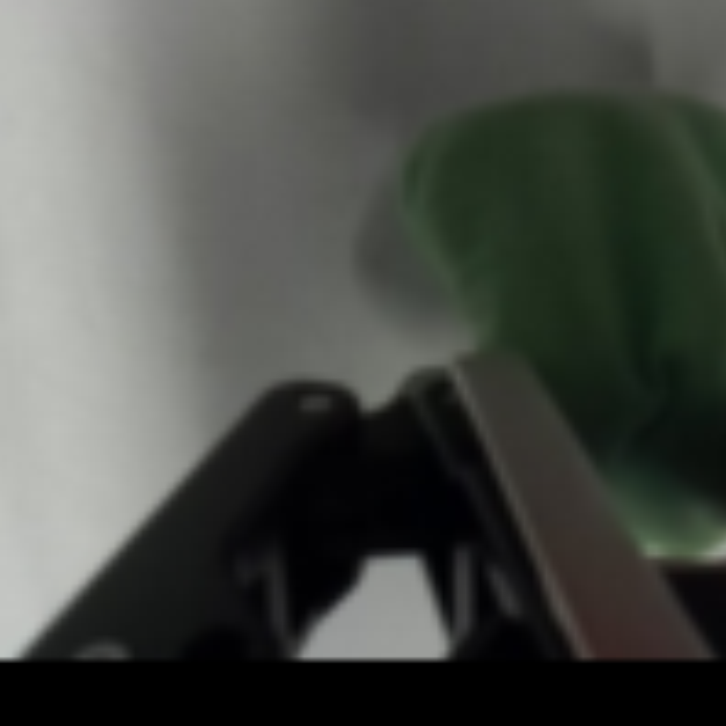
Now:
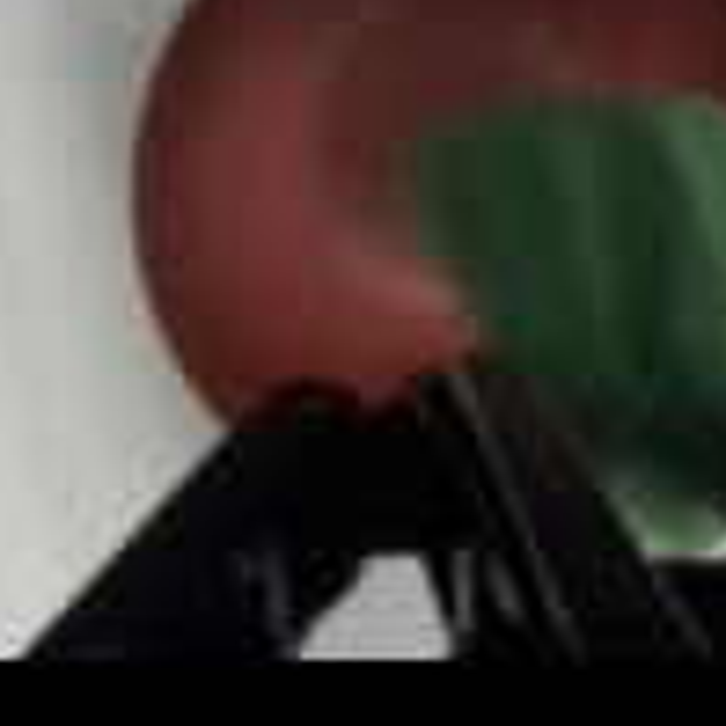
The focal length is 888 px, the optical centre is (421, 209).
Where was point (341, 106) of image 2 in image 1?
out of view
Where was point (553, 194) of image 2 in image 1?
moved
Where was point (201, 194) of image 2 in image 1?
out of view
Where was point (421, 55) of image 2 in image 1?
out of view
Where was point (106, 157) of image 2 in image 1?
out of view
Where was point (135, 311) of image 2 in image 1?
out of view
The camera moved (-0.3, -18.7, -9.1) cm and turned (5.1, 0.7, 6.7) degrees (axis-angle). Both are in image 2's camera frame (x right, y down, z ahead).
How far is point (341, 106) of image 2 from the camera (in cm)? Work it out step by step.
Same point in image 1: out of view, so can't triangulate
Depth ≈ 26.5 cm
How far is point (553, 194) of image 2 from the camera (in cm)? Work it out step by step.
Same point in image 1: it moved, so can't triangulate
Depth ≈ 13.5 cm
